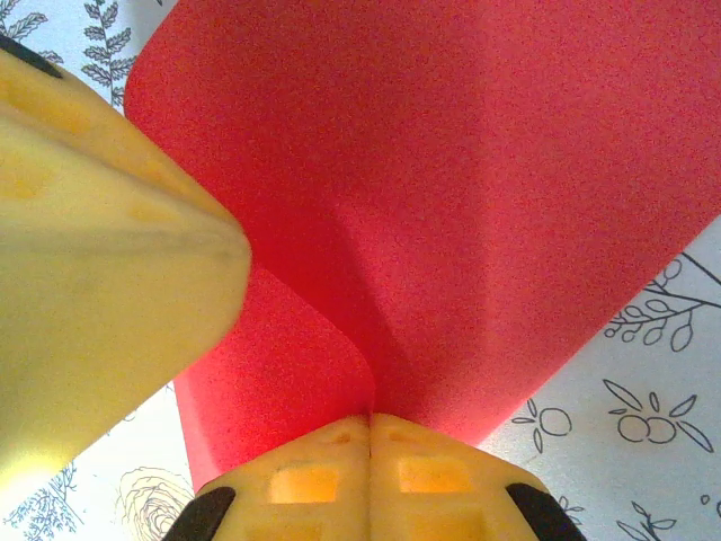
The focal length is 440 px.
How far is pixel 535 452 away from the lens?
0.275 ft

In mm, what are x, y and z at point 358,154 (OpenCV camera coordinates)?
(-1, -22, 83)

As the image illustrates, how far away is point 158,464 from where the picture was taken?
0.392 feet

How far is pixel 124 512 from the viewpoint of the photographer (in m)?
0.13

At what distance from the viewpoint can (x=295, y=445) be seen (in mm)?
76

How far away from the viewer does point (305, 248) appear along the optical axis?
0.296 ft

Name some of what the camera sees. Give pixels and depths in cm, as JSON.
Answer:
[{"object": "sheet", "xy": [473, 203], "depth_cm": 7.8}]

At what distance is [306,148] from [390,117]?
17mm

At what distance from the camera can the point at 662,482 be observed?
7.7cm

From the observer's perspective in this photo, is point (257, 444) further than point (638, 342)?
Yes

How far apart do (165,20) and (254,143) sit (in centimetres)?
3.2

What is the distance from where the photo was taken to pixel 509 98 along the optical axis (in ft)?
0.24

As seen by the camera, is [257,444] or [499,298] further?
[257,444]

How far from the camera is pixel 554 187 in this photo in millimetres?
74

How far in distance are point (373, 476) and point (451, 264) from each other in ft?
0.13

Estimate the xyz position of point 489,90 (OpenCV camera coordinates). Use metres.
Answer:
(0.021, -0.030, 0.074)

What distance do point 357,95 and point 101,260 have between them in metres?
0.06
